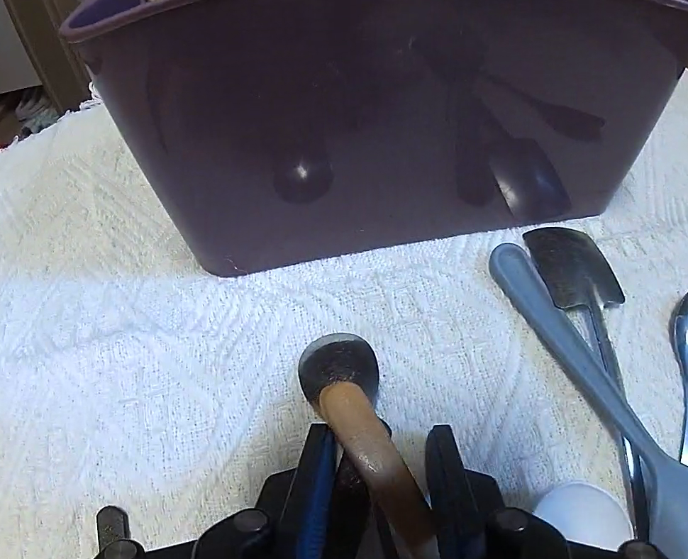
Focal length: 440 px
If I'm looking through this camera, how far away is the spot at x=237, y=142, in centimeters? 11.0 centimeters
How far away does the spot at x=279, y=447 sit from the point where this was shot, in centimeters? 12.5 centimeters
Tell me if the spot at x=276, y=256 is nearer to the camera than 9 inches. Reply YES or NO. YES
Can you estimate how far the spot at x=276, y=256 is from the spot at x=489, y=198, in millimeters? 78 millimeters
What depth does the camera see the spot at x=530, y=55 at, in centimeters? 9.6 centimeters
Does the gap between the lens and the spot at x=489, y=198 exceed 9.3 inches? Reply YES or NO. NO
